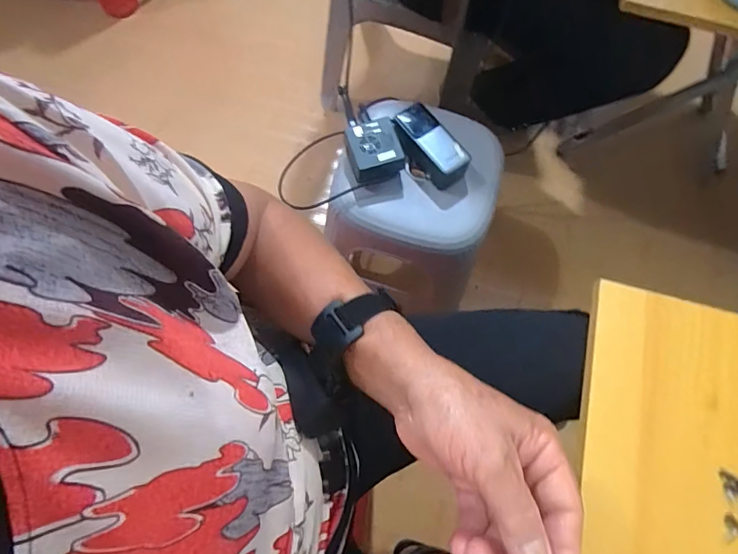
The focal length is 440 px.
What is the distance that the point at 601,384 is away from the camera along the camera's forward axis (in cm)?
40.5

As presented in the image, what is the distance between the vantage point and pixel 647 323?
41.5 cm

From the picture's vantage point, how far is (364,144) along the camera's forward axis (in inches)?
25.53

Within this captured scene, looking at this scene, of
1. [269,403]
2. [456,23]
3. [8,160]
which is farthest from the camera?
[456,23]

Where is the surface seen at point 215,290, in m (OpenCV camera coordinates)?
(-0.080, 0.007, 0.229)

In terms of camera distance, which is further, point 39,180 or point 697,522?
point 697,522

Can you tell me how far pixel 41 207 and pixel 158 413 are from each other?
8.9 centimetres

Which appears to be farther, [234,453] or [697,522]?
[697,522]

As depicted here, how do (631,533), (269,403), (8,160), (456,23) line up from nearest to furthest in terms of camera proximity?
(8,160)
(269,403)
(631,533)
(456,23)

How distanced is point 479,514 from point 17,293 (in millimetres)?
253

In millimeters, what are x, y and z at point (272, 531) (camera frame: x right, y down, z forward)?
(-53, 140, 243)

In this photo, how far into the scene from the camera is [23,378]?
142 mm

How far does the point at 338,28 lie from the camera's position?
972 mm

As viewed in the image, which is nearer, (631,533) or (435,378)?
(435,378)

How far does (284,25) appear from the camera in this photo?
1234 mm

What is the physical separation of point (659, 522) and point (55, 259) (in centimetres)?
46.2

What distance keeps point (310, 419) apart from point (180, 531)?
0.402ft

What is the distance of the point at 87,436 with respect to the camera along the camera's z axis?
159mm

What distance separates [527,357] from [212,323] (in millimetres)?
335

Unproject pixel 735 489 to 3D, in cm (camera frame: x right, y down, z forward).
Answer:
(30.7, 17.8, 36.9)

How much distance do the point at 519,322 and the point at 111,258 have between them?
38.7 cm

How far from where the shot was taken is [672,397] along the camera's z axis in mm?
398

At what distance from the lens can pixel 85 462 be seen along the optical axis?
15.8cm
